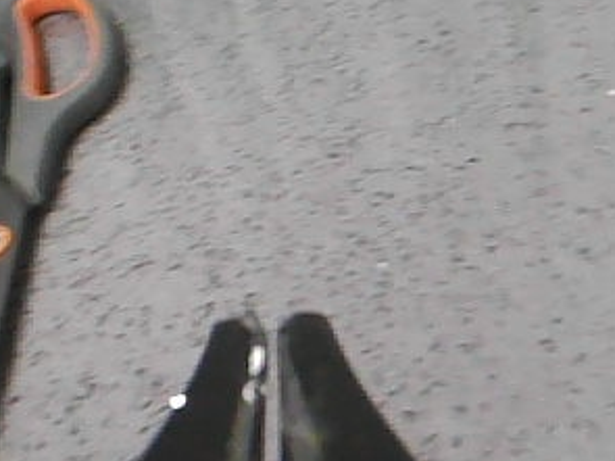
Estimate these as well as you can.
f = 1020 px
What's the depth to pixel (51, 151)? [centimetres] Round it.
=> 30 cm
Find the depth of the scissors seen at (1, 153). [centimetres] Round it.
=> 30 cm
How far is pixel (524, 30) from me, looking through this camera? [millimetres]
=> 310 mm
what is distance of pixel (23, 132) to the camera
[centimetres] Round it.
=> 30 cm
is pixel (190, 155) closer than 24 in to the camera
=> yes
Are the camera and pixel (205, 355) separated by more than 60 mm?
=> yes
